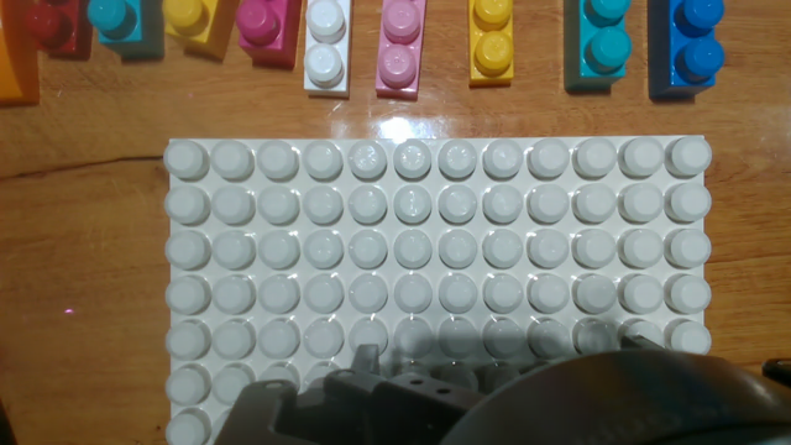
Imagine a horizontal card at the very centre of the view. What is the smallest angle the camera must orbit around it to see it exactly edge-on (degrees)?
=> approximately 88°
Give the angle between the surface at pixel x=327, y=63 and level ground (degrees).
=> approximately 7°
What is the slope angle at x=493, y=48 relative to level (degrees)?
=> approximately 4°
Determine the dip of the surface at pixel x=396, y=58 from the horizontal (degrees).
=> approximately 8°
